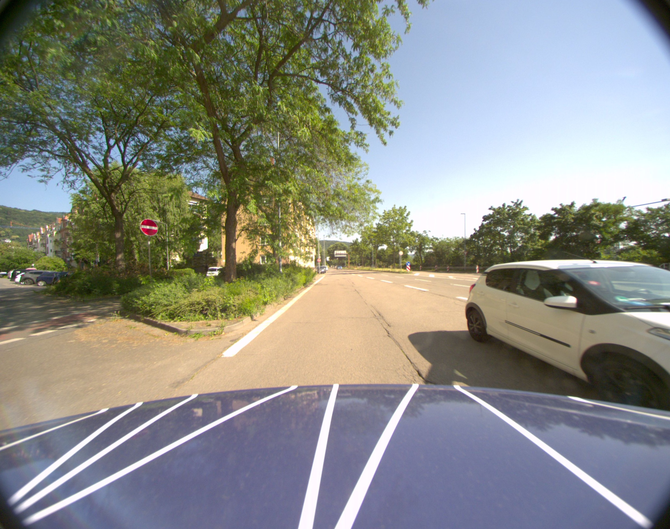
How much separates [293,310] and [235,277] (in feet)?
12.0

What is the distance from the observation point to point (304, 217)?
1056cm

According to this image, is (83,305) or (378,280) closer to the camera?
(83,305)

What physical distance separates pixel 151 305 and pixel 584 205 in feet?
122

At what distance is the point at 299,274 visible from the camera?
16.4 m

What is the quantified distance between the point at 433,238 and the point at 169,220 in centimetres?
5466

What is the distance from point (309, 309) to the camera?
893 cm

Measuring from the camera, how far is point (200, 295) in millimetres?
7179

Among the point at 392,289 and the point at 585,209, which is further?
the point at 585,209

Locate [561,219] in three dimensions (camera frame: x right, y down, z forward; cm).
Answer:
(2288, -483, 2389)

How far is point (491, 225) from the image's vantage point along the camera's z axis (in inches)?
1405

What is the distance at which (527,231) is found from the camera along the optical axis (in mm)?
32269

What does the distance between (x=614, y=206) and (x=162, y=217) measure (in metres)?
56.1

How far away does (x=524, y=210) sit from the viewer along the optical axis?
108 ft

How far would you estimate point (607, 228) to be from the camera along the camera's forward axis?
22.4 m

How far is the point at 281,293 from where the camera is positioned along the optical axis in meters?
9.50

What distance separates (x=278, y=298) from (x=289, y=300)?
2263 millimetres

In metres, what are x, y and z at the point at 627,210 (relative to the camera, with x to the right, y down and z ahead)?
(27.19, -5.30, 21.94)

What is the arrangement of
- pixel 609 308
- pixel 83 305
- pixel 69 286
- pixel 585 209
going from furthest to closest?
pixel 585 209 → pixel 69 286 → pixel 83 305 → pixel 609 308

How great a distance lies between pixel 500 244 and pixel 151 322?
43616mm

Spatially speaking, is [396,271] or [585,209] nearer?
[585,209]

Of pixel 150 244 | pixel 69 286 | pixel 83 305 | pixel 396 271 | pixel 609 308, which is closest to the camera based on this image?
pixel 609 308

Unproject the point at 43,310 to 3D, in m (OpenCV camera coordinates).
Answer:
(-11.76, 1.73, 9.44)
